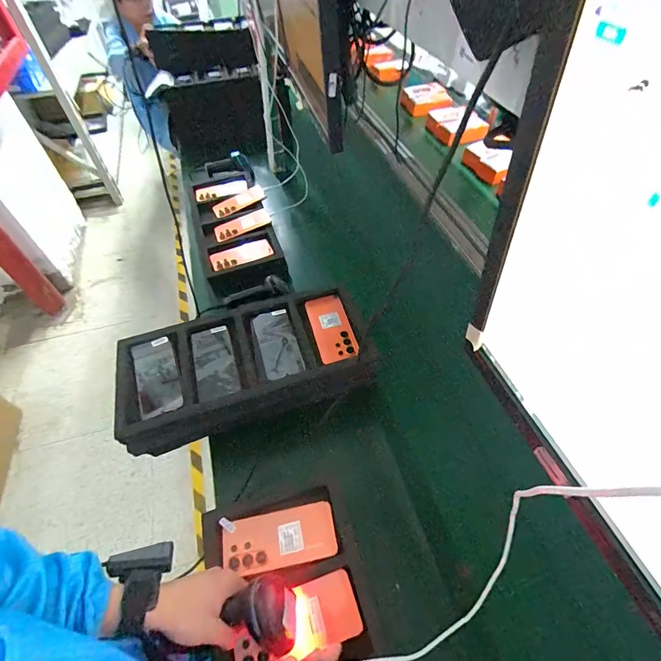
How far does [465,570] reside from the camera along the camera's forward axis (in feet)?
1.60

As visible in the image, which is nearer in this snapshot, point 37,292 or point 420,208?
point 420,208

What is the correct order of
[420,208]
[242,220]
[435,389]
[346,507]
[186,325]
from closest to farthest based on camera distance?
[346,507]
[435,389]
[186,325]
[242,220]
[420,208]

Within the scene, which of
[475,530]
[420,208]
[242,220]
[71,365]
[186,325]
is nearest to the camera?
[475,530]

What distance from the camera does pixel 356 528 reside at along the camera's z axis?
0.56 meters

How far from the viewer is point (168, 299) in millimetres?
2117

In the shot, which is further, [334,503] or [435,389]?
[435,389]

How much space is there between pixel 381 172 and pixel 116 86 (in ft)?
6.24

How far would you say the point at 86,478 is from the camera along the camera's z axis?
4.454 ft

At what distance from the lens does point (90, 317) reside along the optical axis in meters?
1.92

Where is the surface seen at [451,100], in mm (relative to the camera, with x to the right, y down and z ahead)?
(569, -1084, 1728)

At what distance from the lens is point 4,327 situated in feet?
5.95

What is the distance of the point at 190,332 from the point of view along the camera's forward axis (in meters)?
0.77

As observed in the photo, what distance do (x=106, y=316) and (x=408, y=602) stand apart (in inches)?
78.48

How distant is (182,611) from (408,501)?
1.086 ft

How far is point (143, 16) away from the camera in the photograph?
1.75 m

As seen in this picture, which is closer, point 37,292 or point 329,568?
point 329,568

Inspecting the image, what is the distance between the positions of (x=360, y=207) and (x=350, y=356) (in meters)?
0.74

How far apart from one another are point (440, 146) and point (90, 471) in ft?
6.31

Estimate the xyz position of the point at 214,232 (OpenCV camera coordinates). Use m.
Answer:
(-0.351, -0.295, 1.111)

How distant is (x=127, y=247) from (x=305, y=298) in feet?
6.50

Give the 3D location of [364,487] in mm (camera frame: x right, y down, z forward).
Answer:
(55, 254, 594)

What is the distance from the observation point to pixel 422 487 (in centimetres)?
57.7
